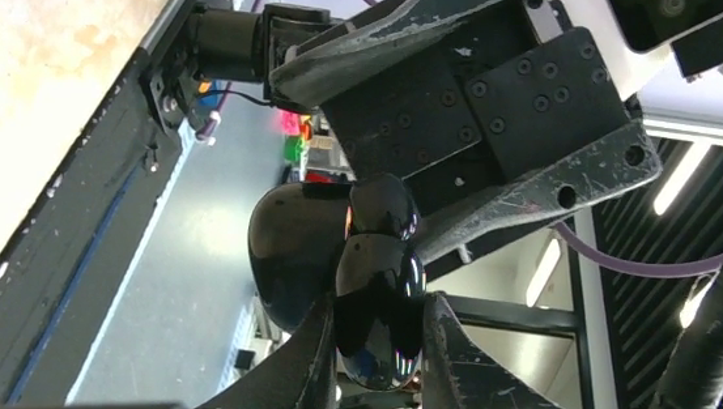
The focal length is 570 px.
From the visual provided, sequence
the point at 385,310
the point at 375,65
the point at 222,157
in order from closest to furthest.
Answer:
the point at 385,310 < the point at 375,65 < the point at 222,157

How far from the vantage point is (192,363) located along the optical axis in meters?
0.640

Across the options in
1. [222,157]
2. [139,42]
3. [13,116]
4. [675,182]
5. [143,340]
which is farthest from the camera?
[675,182]

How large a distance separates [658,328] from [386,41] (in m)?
4.341

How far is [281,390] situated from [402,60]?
149 mm

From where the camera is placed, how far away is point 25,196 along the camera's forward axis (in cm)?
32.7

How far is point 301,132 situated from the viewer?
102.6cm

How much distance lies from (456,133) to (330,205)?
0.087 m

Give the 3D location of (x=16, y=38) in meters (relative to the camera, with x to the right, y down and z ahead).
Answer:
(-0.181, -0.087, 0.305)

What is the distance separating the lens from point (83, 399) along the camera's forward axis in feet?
1.329

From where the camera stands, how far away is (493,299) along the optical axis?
525.7cm

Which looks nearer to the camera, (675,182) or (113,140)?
(113,140)

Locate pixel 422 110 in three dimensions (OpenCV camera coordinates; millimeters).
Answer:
(23, -35, 212)

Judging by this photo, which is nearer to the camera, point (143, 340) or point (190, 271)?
point (143, 340)

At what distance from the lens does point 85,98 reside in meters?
0.376

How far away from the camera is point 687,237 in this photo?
3.676 metres

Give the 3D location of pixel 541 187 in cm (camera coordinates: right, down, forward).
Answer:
(5.9, -0.5, 18.3)

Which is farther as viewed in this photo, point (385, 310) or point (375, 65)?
point (375, 65)

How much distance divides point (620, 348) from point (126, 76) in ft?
14.912

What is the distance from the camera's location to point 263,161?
2.818 feet

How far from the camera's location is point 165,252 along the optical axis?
0.525 metres

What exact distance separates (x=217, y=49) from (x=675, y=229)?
159.98 inches

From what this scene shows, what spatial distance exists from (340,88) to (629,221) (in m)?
4.590
